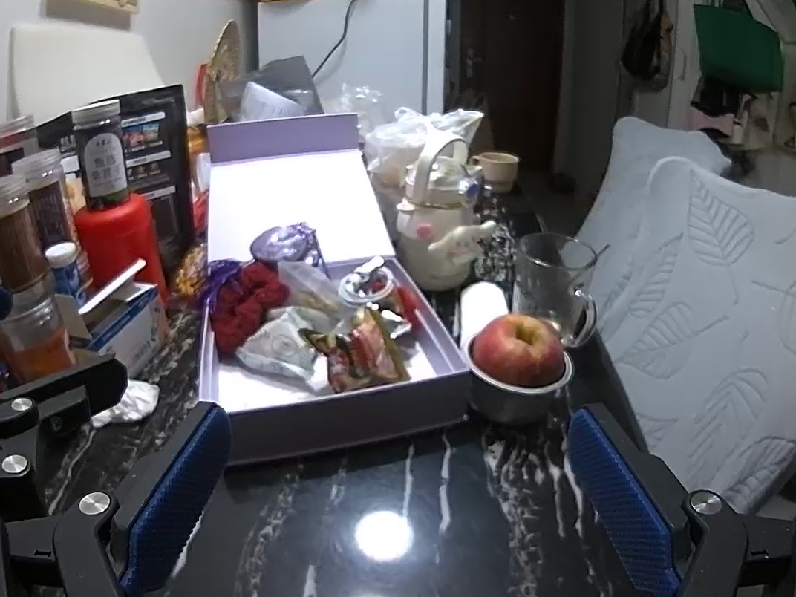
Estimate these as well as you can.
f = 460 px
width (the red apple near (519, 350)) (centimetres) = 7.8
far object the small metal bowl near (506, 404) vs the box near (288, 169) = box
